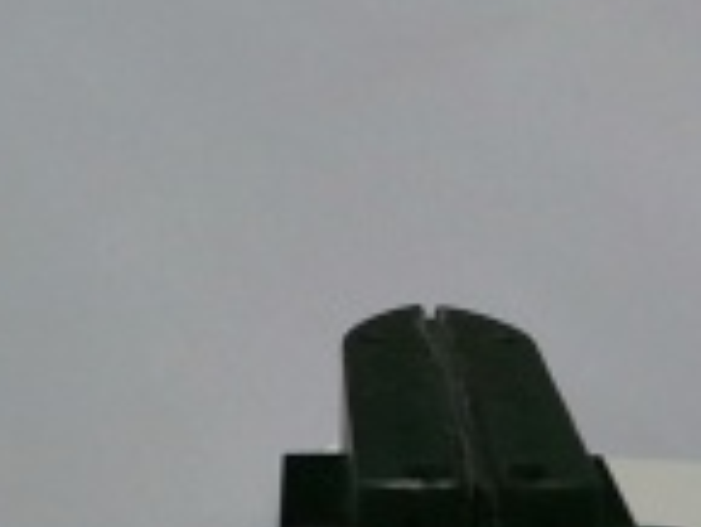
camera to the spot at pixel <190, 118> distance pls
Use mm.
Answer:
327 millimetres.
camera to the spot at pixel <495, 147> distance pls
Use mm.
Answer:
306 millimetres.
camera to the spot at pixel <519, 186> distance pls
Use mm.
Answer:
292 millimetres.
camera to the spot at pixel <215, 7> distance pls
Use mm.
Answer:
380 millimetres.
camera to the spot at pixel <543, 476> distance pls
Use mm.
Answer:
76 millimetres.
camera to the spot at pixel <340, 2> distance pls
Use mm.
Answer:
376 millimetres.
